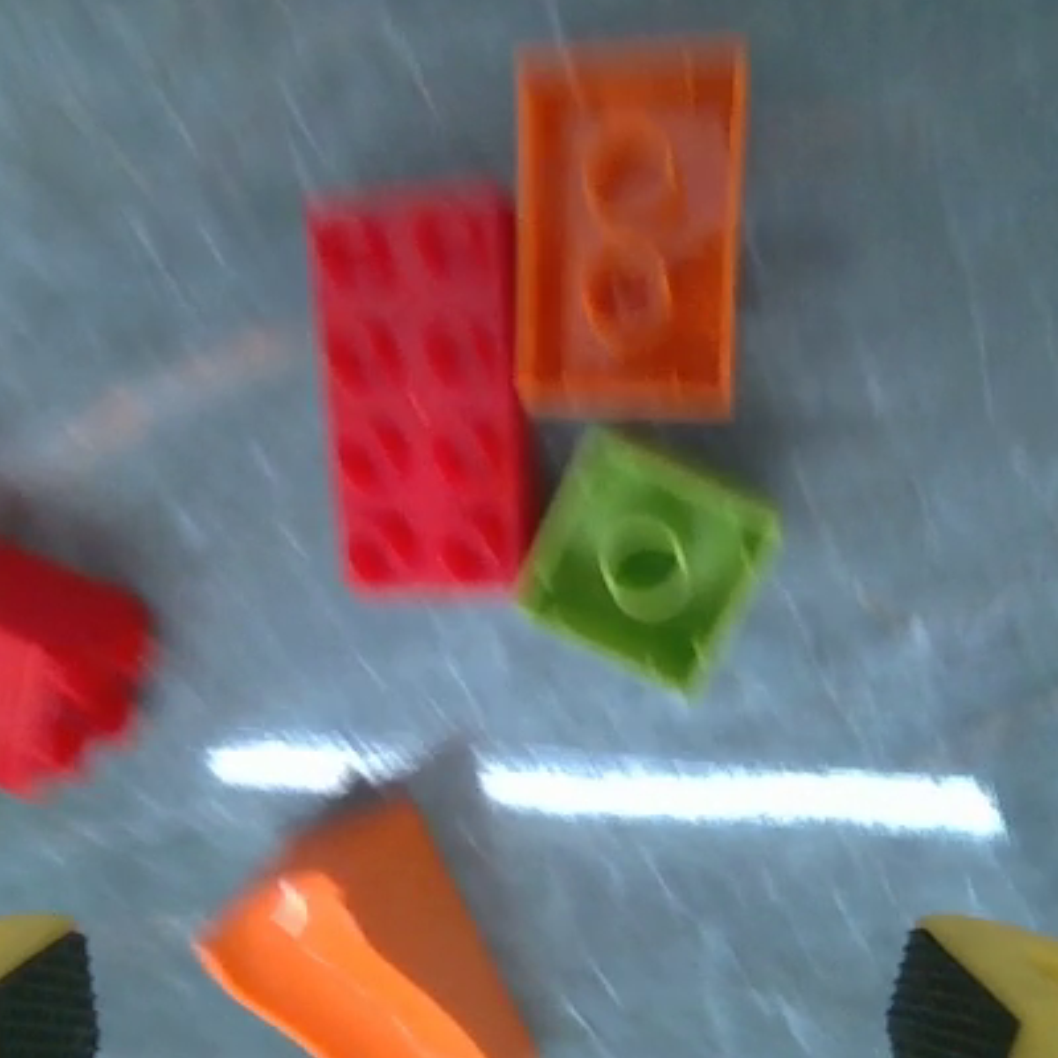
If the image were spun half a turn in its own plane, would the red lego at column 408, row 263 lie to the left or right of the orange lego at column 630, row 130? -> right
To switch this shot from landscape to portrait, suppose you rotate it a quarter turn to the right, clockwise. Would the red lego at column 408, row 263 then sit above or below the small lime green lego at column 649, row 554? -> above
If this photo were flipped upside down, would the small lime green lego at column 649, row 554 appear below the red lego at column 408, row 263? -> no
